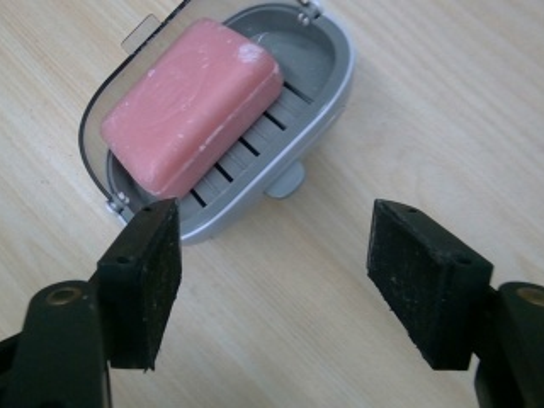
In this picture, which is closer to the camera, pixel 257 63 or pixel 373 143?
pixel 257 63

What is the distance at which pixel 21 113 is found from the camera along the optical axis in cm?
21.9

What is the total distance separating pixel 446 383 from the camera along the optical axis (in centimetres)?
20.3

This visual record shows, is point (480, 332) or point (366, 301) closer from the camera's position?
point (480, 332)

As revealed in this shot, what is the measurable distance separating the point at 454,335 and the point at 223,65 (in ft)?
0.445

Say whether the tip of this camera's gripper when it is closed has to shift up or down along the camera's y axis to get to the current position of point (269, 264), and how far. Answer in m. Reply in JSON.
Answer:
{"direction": "down", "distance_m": 0.027}

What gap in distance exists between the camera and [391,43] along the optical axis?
212 mm

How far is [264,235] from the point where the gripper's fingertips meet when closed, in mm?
96

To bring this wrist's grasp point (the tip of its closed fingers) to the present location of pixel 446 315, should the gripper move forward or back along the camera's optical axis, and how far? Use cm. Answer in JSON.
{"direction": "back", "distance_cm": 4.0}

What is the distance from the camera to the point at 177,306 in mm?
208

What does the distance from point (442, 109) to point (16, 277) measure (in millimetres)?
268

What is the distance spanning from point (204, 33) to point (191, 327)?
15.5cm

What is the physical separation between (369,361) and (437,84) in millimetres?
156

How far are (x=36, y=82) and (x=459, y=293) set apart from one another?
0.253 metres

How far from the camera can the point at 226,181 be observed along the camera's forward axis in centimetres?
17.6

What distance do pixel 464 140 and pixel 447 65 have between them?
4.3 cm

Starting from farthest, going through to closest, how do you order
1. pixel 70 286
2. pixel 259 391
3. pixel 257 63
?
1. pixel 259 391
2. pixel 257 63
3. pixel 70 286

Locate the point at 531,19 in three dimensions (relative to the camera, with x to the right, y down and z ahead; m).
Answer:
(0.140, -0.100, 0.210)

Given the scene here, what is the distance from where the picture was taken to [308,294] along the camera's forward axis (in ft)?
0.677

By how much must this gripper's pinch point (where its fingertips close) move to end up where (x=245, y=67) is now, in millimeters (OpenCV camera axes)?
(-12, -66, 47)

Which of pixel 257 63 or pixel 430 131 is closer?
pixel 257 63

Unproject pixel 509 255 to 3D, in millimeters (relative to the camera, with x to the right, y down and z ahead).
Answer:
(125, 28, 205)

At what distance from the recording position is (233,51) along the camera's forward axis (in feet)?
0.532

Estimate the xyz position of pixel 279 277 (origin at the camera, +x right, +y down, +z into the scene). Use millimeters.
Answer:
(4, 41, 207)

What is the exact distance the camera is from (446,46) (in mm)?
211

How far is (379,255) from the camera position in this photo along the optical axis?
9.7cm

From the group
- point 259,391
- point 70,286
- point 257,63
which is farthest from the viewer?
point 259,391
